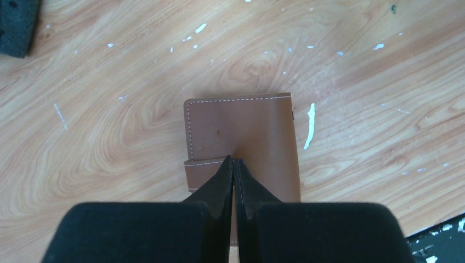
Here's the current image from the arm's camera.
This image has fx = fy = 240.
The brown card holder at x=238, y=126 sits 2.4 cm from the gripper's fingertips.
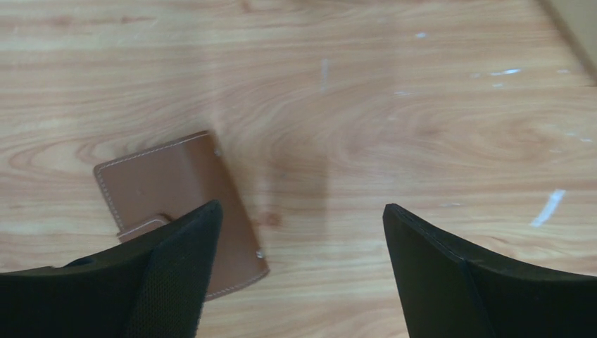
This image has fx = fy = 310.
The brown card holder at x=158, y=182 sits 9.5 cm from the gripper's fingertips.
